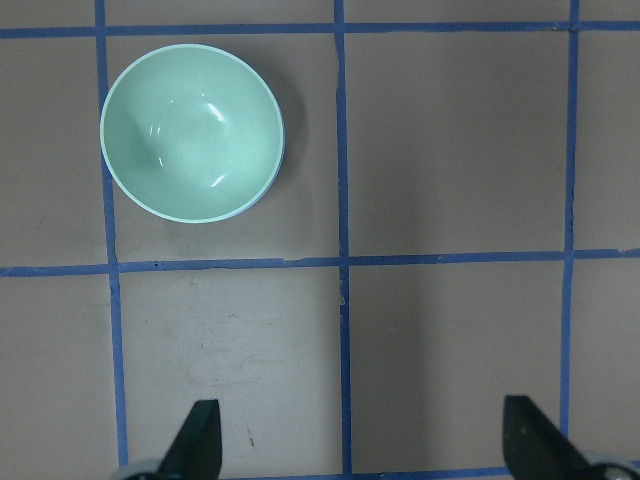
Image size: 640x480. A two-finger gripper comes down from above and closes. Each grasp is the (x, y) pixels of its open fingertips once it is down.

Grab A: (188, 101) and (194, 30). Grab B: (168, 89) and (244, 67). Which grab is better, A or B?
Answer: A

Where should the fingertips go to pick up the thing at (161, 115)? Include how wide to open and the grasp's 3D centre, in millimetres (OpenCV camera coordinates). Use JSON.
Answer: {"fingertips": [[210, 123], [248, 57]], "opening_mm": 72, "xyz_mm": [-89, -145, 445]}

